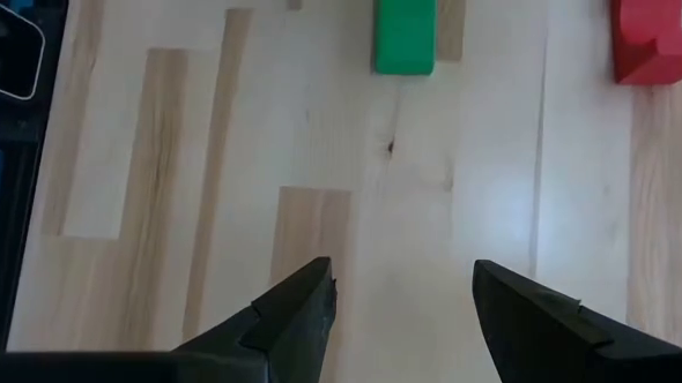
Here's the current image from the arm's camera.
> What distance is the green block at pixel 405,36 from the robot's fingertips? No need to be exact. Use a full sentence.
From the end effector fingertips to the green block at pixel 405,36 it is 13 centimeters.
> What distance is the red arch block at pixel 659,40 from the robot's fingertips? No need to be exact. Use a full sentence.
From the end effector fingertips to the red arch block at pixel 659,40 it is 16 centimeters.
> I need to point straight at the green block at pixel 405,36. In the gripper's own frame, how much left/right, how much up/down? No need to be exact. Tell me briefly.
The gripper should go 1 centimeter right and 7 centimeters up.
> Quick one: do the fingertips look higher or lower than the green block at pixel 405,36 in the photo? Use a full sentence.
The fingertips are lower in the photo.
